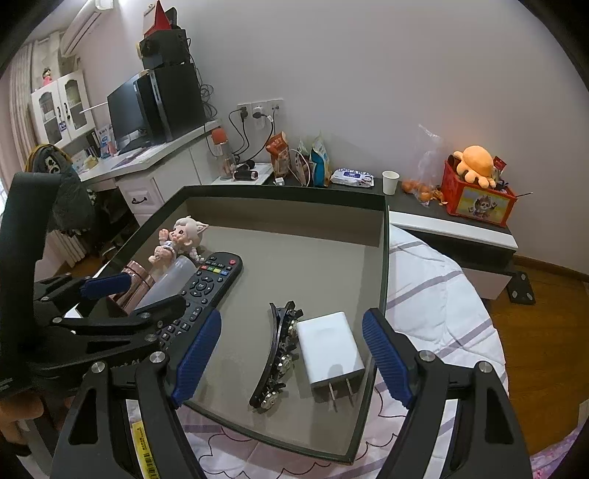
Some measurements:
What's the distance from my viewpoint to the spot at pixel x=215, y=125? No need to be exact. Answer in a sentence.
From the lens, the spot at pixel x=215, y=125 is about 101 cm away.

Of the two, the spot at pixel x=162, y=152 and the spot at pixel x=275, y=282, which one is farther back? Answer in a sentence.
In terms of distance to the camera, between the spot at pixel x=162, y=152 and the spot at pixel x=275, y=282 the larger belongs to the spot at pixel x=162, y=152.

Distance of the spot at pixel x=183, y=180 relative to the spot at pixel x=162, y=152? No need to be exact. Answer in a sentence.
The actual distance between the spot at pixel x=162, y=152 and the spot at pixel x=183, y=180 is close to 18 cm.

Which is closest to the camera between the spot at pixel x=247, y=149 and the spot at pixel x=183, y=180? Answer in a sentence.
For the spot at pixel x=247, y=149 versus the spot at pixel x=183, y=180, closer to the camera is the spot at pixel x=183, y=180.

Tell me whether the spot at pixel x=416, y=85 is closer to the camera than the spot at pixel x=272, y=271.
Nope

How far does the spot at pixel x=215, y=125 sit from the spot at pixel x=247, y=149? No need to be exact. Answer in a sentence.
The distance from the spot at pixel x=247, y=149 to the spot at pixel x=215, y=125 is 22 cm.

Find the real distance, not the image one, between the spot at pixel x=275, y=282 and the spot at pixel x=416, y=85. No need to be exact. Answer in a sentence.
The estimated distance from the spot at pixel x=416, y=85 to the spot at pixel x=275, y=282 is 98 cm.

